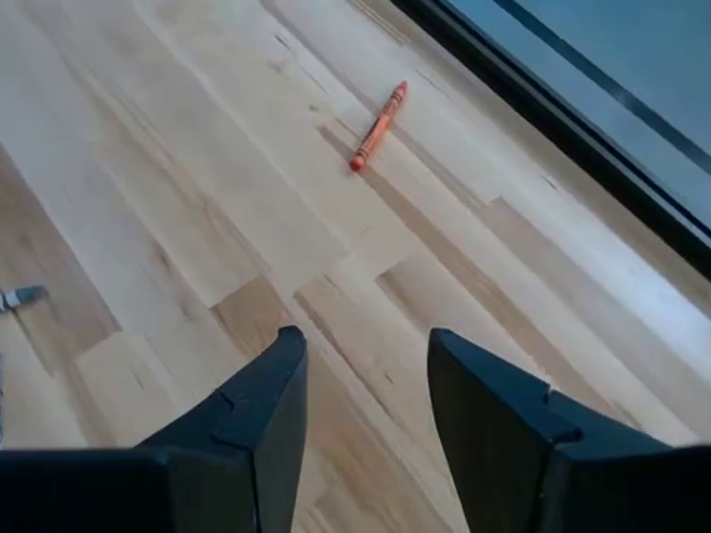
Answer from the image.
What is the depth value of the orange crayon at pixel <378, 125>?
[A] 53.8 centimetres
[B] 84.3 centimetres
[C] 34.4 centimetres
C
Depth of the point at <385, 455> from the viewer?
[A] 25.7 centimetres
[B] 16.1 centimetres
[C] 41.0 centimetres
A
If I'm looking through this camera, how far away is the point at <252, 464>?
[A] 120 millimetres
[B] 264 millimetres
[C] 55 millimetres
C
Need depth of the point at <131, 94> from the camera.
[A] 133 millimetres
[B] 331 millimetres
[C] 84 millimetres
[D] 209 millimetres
B
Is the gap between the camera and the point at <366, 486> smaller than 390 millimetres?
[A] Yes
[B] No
A
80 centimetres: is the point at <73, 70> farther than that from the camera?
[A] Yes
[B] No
B
